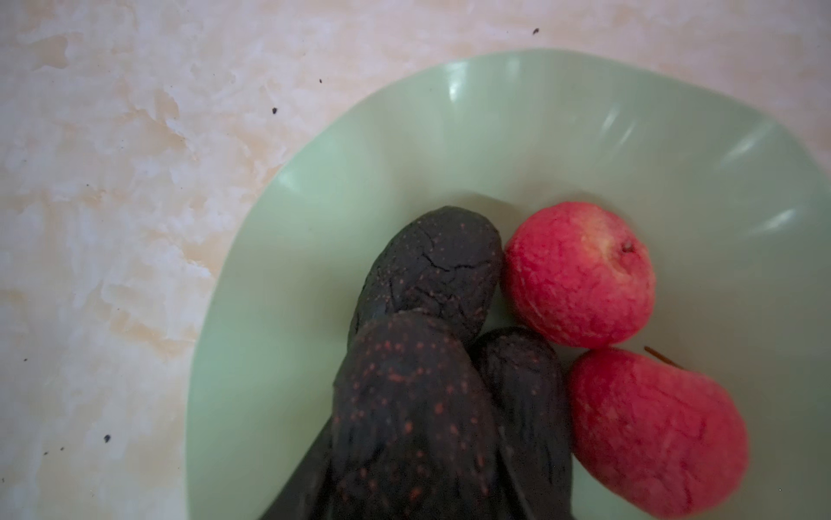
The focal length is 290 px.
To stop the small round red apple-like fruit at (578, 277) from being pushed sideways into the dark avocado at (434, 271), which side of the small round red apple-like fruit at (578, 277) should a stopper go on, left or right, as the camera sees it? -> left
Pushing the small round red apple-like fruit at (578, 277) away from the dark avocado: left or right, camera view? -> right
